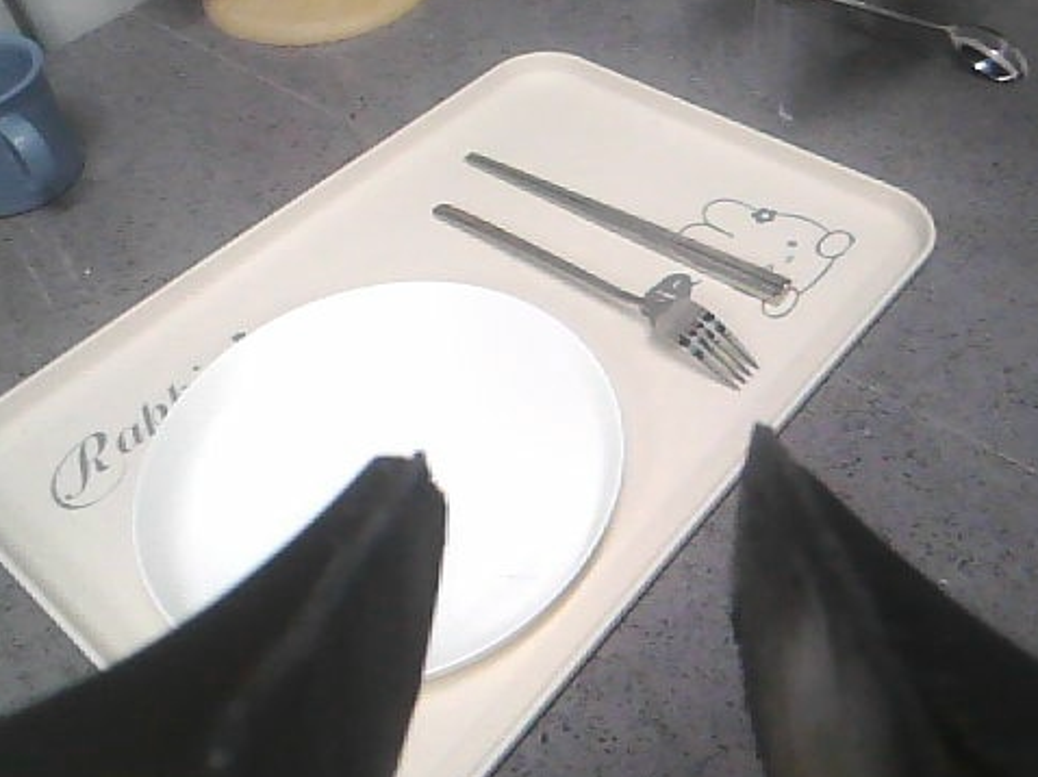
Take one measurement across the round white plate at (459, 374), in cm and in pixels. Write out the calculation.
True size ≈ 17.8 cm
Edge pixels: (166, 422), (608, 512)
Apparent size = √((608 - 166)² + (512 - 422)²) = 451 px
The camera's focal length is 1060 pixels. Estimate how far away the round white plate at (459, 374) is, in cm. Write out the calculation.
Depth = focal length × true size / apparent size = 1060 × 17.8 / 451 = 41.8 cm
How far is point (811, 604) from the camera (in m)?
0.096
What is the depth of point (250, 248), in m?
0.514
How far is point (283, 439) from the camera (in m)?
0.430
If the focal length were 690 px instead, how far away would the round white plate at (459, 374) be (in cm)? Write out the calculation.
Depth = focal length × true size / apparent size = 690 × 17.8 / 451 = 27.2 cm
